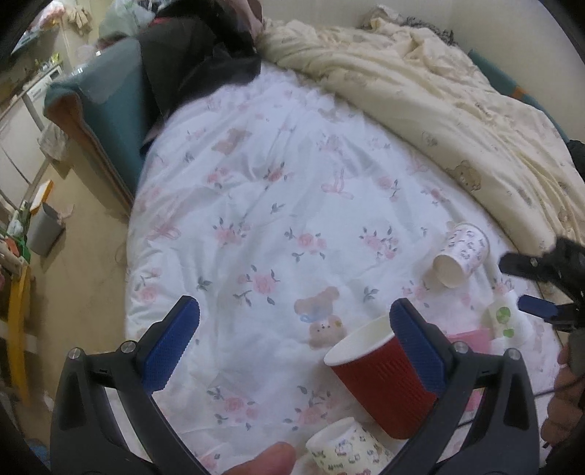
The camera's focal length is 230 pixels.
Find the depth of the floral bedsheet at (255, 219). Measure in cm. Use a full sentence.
The floral bedsheet at (255, 219) is at a depth of 27.3 cm.
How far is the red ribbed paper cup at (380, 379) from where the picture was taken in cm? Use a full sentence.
The red ribbed paper cup at (380, 379) sits 14.2 cm from the camera.
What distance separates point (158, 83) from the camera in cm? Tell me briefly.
Looking through the camera, point (158, 83) is about 27.5 cm away.
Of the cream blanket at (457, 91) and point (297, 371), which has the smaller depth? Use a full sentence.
Comparing how far the cream blanket at (457, 91) and point (297, 371) are from the camera, the nearer is point (297, 371).
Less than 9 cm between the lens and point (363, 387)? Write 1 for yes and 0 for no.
0
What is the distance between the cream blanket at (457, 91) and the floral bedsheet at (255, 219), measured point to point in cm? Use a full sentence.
As the crow flies, the cream blanket at (457, 91) to the floral bedsheet at (255, 219) is 71.3 cm.
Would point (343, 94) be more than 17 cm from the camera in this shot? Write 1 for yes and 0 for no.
1
